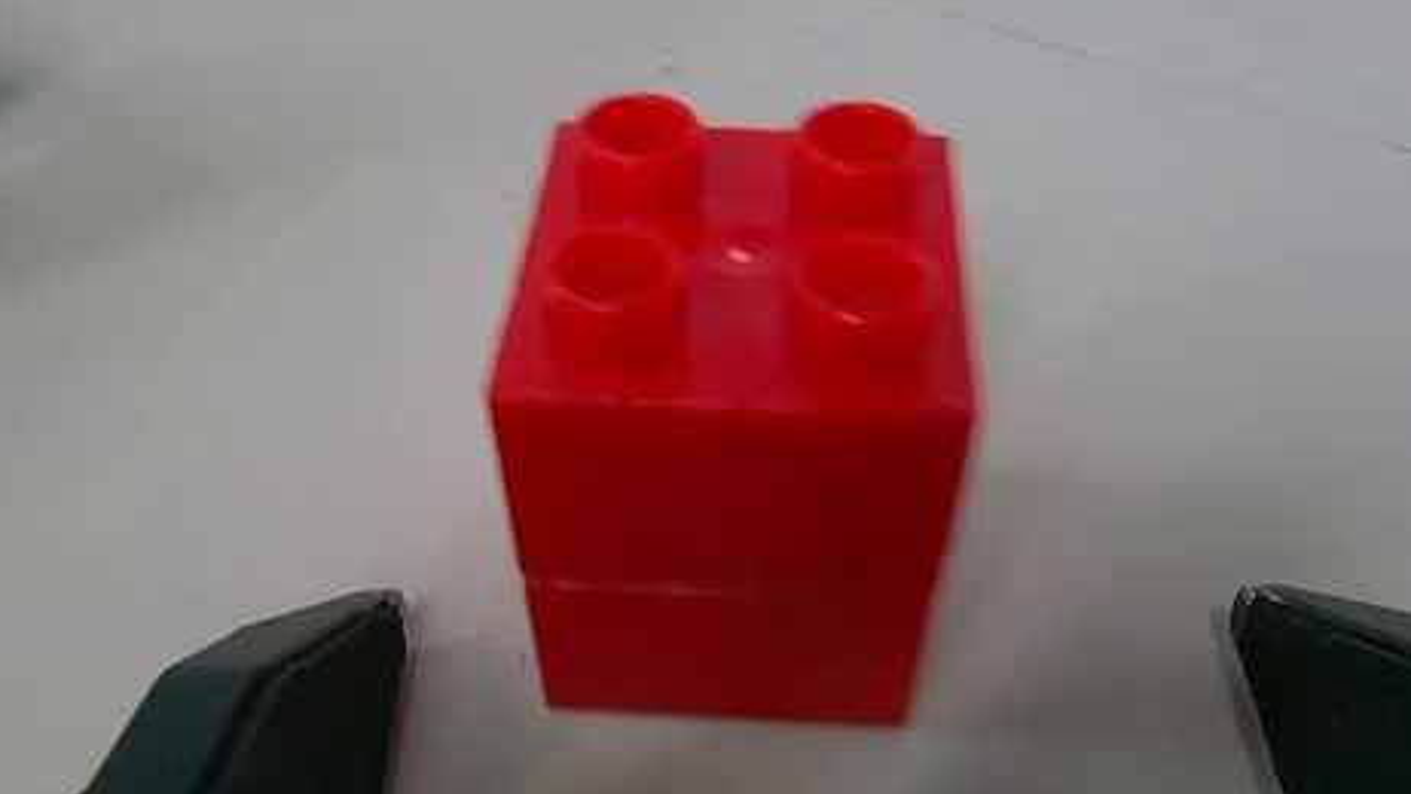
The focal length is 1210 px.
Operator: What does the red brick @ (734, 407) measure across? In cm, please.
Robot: ~3.1 centimeters.
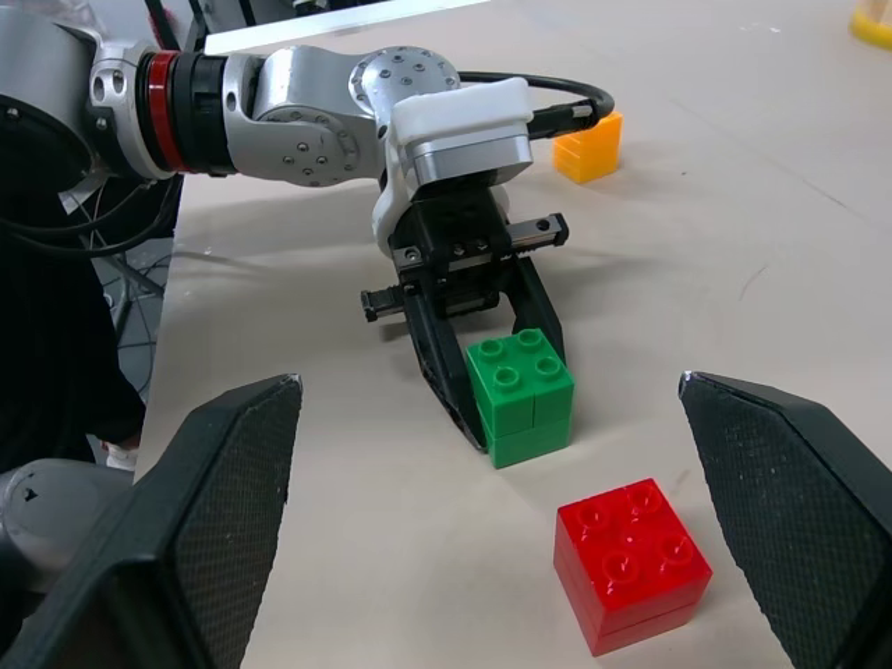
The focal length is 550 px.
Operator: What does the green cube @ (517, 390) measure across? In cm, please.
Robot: ~3.7 centimeters.
